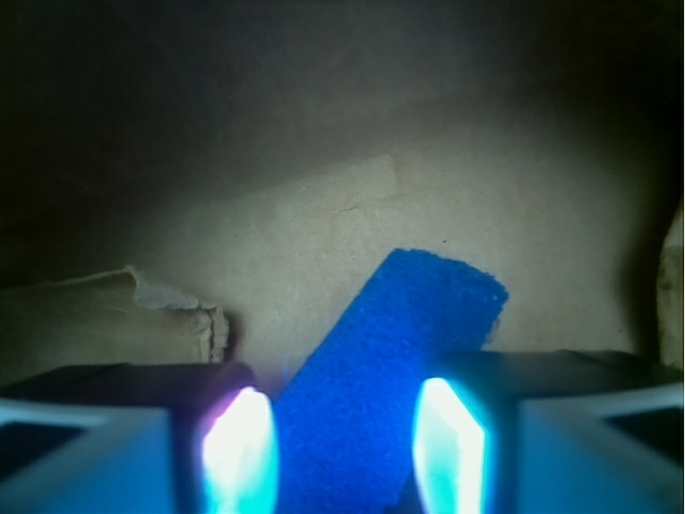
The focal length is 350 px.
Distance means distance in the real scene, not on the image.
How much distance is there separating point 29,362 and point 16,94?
0.07 m

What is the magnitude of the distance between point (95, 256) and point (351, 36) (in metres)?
0.09

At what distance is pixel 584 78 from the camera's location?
0.284ft

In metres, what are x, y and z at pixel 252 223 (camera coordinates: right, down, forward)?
(-0.020, -0.010, 0.094)

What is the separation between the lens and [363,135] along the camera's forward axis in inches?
3.63

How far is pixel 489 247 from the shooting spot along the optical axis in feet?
0.29

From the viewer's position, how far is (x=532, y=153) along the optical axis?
0.292 feet

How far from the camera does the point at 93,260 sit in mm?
95

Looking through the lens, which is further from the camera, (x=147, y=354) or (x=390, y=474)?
(x=147, y=354)

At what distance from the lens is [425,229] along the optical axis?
0.09m

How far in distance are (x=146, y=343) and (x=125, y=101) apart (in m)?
0.06

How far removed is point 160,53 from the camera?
70 millimetres

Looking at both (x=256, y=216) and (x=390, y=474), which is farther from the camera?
(x=256, y=216)

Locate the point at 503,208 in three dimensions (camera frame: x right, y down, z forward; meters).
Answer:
(0.045, -0.014, 0.088)

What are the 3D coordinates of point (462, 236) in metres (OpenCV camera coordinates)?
(0.035, -0.007, 0.089)

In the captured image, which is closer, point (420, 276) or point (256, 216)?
point (420, 276)

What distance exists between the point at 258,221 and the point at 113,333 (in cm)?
4.7

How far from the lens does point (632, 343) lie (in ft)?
0.26

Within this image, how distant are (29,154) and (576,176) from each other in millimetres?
134

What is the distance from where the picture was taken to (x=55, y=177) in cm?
8.4

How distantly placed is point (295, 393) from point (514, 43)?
0.09 metres
